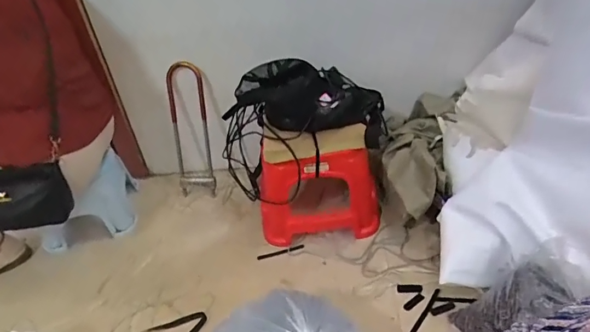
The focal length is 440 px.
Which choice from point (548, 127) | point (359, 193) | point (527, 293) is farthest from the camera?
point (359, 193)

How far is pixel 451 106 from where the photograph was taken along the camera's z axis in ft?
3.963

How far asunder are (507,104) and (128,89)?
1068mm

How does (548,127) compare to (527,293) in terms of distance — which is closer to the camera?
(527,293)

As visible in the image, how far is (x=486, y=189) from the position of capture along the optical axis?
3.269 feet

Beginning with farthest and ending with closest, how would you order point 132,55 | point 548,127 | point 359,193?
point 132,55 → point 359,193 → point 548,127

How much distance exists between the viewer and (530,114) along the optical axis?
1005mm

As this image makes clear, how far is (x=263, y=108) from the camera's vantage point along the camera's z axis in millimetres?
1102

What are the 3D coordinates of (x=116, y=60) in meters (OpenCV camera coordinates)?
(-0.518, -0.306, 1.273)

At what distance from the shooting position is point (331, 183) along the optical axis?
1.072 m

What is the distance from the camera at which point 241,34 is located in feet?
4.198

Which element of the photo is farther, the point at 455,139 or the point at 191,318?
the point at 455,139

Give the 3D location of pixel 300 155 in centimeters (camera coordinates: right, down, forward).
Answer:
(1.3, -2.3, 101.1)

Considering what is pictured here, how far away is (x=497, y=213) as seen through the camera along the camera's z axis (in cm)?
96.8

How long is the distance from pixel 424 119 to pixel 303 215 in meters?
0.455

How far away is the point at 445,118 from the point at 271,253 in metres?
0.604

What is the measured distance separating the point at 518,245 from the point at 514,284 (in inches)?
3.40

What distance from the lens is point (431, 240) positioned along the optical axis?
1173 mm

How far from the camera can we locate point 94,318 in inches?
41.11

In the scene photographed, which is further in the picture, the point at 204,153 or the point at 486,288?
the point at 204,153

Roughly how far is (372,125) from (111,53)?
0.773 m

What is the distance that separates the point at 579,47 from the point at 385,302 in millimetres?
710

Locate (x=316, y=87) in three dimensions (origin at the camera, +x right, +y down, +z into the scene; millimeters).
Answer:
(51, -184, 1028)
